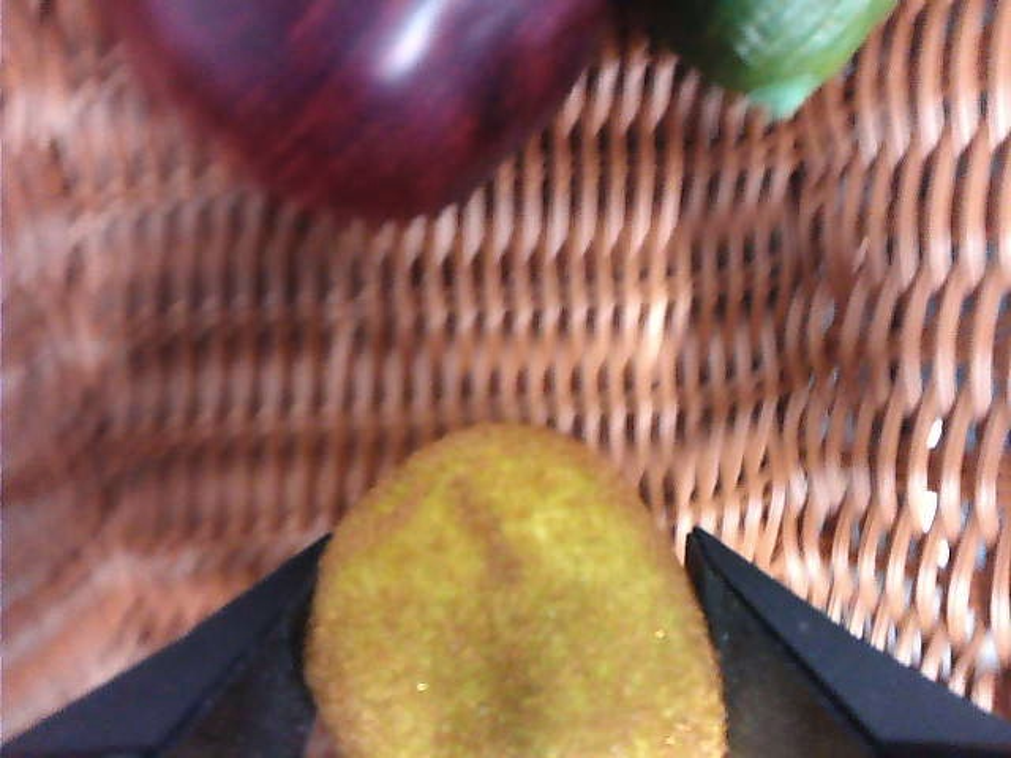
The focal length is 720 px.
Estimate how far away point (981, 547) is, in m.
0.124
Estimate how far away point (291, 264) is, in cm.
13.1
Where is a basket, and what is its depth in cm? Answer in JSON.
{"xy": [755, 307], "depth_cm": 14.3}
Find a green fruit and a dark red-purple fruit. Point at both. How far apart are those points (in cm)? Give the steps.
Green fruit: pixel (507, 611), depth ~ 9.0 cm
Dark red-purple fruit: pixel (373, 109), depth ~ 8.2 cm
Offset across the image ~ 6.2 cm
Depth offset = 9.0 - 8.2 = 0.8 cm
Total distance = sqrt(offset across the image**2 + depth offset**2) = sqrt(6.2**2 + 0.8**2) = 6.3 cm
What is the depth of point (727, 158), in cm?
13.7
